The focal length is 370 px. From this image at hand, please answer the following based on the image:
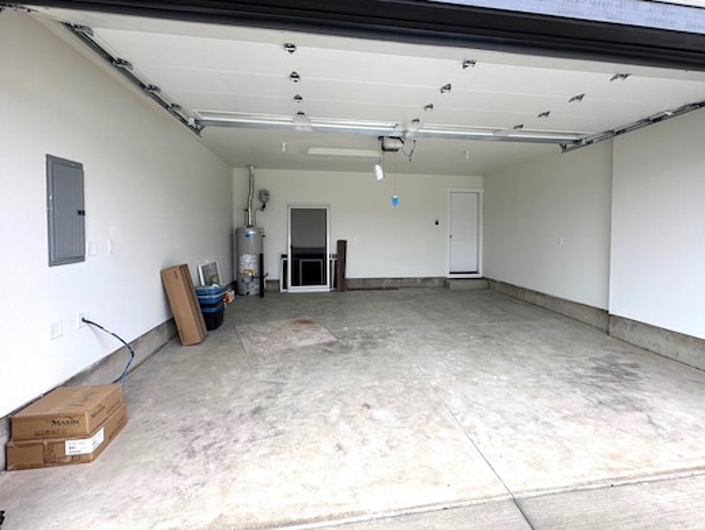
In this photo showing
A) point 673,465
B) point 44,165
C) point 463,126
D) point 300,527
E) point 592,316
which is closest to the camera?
point 300,527

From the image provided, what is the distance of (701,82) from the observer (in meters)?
2.60

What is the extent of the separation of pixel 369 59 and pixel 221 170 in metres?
4.80

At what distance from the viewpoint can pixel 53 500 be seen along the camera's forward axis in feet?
6.44

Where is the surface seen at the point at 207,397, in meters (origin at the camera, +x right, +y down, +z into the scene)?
(-1.12, 1.02, 3.05)

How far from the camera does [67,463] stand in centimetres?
226

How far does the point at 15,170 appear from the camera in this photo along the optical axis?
2.22 metres

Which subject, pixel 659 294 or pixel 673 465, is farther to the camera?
pixel 659 294

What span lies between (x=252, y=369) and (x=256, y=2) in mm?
3030

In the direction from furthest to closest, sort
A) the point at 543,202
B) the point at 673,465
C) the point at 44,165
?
the point at 543,202 → the point at 44,165 → the point at 673,465

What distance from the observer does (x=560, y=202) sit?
5581 mm

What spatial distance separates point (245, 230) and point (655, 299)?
6.32 meters

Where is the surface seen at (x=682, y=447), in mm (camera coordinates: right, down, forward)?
(2034, 1116, 2221)

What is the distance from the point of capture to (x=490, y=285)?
7.98m

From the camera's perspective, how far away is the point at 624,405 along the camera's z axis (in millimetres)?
2765

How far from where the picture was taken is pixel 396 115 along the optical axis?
3.77 metres

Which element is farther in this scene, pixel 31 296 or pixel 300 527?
pixel 31 296

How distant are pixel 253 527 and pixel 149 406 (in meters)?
1.58

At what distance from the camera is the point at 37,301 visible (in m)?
2.41

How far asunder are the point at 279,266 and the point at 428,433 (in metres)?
5.96

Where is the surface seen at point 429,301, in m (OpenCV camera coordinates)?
(1.43, 0.65, 6.78)

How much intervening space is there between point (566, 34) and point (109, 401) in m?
3.18
